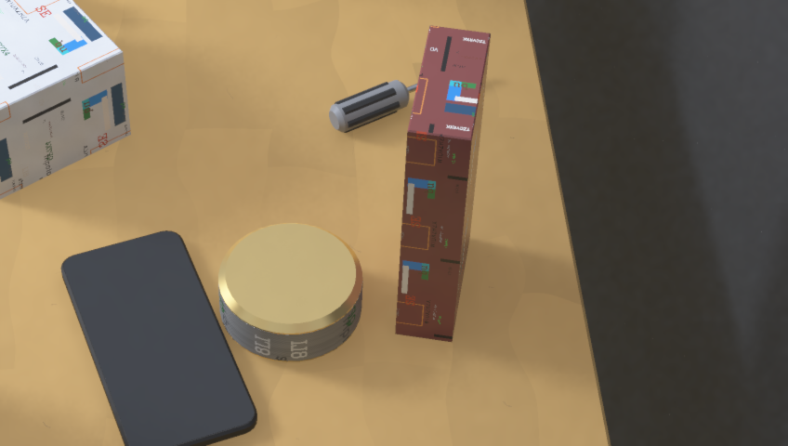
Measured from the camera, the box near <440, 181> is 100.2 cm away.
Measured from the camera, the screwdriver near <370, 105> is 121.0 cm away.
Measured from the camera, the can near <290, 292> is 108.1 cm away.
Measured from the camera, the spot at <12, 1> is 117.9 cm away.
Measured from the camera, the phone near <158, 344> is 108.6 cm away.
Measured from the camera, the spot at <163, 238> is 114.0 cm away.
